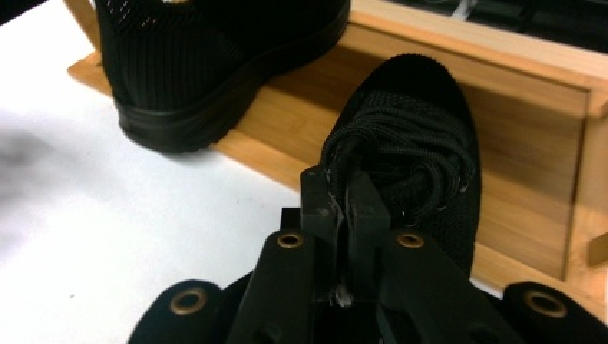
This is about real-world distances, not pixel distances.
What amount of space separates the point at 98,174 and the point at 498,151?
315mm

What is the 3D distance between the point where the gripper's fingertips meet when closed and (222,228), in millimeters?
127

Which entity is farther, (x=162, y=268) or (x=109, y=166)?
(x=109, y=166)

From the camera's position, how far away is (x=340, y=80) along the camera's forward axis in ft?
0.952

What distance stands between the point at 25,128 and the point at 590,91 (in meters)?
0.501

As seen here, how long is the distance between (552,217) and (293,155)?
0.602ft

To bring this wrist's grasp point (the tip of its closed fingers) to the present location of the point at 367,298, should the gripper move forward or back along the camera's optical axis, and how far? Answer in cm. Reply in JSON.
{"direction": "back", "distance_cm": 2.8}

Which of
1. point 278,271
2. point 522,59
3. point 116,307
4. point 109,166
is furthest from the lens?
point 522,59

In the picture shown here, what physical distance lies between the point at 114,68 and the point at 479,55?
1.017 ft

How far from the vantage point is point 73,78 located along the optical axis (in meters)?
0.317

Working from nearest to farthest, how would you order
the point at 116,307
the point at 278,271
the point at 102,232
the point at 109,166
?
the point at 278,271 → the point at 116,307 → the point at 102,232 → the point at 109,166

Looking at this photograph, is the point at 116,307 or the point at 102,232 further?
the point at 102,232

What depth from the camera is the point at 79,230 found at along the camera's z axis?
0.725 ft

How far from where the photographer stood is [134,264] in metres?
0.205

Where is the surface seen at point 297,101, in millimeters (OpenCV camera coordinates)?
(-5, -64, 277)

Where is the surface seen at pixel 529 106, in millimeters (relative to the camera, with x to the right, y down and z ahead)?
(193, -56, 262)

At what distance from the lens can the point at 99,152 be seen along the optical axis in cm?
26.0

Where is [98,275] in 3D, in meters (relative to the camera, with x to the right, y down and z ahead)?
(-0.134, 0.068, 0.202)

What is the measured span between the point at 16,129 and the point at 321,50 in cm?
29.1

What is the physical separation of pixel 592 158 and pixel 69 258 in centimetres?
37.6

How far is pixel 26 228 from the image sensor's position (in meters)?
0.223

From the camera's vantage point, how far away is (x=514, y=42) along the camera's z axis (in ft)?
1.027

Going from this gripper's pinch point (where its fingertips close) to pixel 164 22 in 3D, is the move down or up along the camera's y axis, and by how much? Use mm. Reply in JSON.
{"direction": "up", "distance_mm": 99}

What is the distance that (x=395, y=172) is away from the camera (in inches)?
5.17

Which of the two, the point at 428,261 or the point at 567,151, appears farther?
the point at 567,151

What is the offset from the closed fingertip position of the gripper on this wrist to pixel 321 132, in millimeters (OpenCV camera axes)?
(7, -41, 143)

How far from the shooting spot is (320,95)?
0.280 metres
